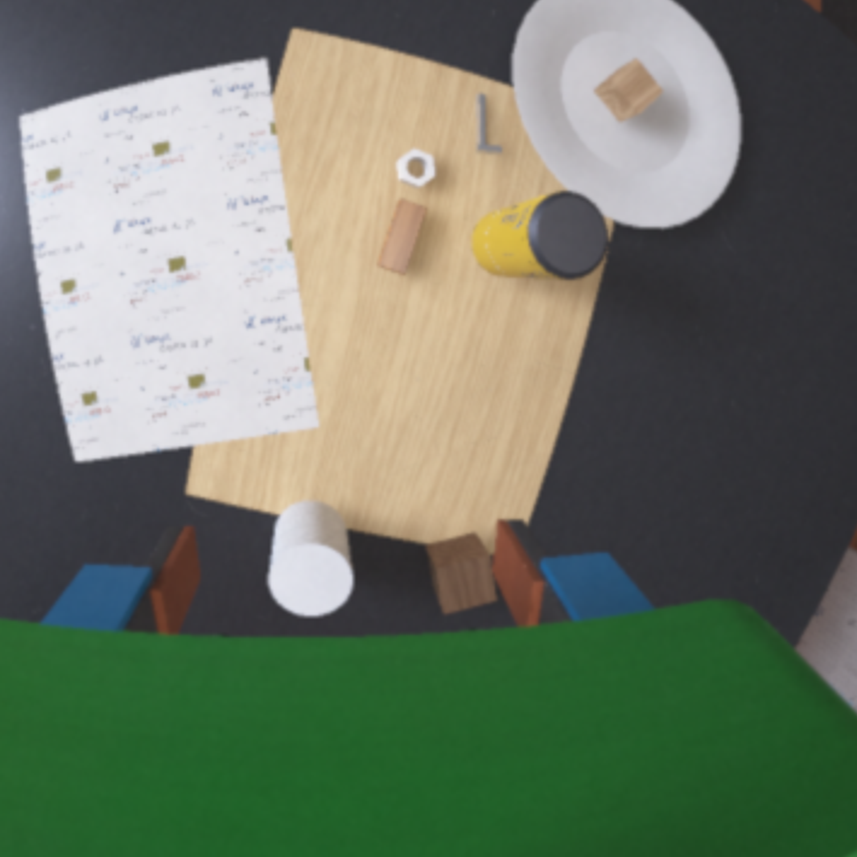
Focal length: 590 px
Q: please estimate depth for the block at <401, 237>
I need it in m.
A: Around 0.429 metres.
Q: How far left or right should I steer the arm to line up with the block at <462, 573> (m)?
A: Right 0.097 metres.
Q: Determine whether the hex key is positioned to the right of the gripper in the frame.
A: Yep.
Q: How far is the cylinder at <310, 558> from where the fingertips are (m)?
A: Around 0.285 metres.
